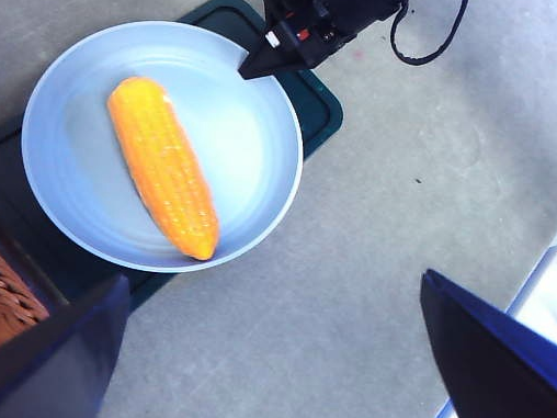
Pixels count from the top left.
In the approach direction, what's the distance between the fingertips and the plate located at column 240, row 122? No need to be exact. 299 millimeters
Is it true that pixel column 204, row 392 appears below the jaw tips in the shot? yes
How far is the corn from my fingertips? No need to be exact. 250 millimeters
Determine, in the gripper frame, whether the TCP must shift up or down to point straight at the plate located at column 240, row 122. down
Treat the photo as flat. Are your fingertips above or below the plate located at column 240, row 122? below
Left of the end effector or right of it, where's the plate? left
